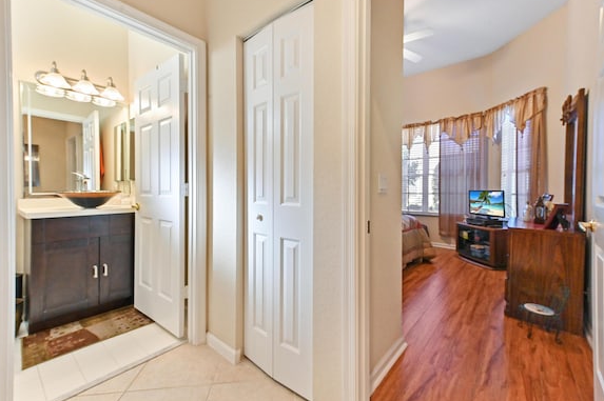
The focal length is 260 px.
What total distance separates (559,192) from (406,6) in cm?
296

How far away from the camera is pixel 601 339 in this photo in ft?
3.71

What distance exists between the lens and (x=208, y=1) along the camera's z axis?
6.15 feet

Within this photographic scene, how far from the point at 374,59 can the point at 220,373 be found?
2.07 m

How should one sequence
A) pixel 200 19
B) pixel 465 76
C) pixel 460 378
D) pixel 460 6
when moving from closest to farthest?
pixel 460 378
pixel 200 19
pixel 460 6
pixel 465 76

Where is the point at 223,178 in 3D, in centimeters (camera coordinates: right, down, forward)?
(-53, -15, 178)

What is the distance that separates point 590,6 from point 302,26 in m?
2.51

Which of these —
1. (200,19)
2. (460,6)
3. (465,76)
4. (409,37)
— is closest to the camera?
(200,19)

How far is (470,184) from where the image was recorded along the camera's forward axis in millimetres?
4365

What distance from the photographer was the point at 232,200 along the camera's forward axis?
1728mm

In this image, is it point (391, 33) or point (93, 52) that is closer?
point (391, 33)

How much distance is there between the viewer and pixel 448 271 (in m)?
3.48

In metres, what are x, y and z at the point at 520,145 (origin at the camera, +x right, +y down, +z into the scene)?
(3.16, -0.80, 3.67)

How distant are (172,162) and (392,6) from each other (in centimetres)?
186

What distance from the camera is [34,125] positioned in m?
2.39

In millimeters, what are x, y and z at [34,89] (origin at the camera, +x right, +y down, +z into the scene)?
(-2419, -1007, 2370)

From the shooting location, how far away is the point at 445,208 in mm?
4702

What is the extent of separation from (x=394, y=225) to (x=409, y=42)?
138 inches

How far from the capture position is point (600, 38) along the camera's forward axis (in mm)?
1184

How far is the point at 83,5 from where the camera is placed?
1.42 meters

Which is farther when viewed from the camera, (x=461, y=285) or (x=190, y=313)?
(x=461, y=285)

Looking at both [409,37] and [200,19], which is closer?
[200,19]

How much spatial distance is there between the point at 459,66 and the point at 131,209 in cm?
538
